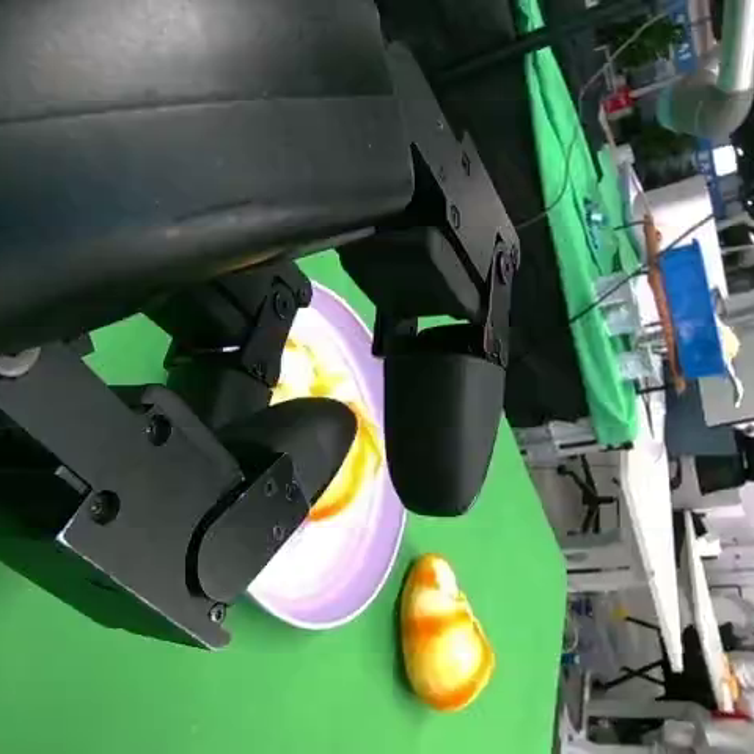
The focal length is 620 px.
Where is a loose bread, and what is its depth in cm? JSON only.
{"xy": [443, 635], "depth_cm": 41.1}
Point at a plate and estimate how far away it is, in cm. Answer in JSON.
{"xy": [327, 583], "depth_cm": 36.2}
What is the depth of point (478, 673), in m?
0.41
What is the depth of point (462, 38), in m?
0.89
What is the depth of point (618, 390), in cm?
105.7
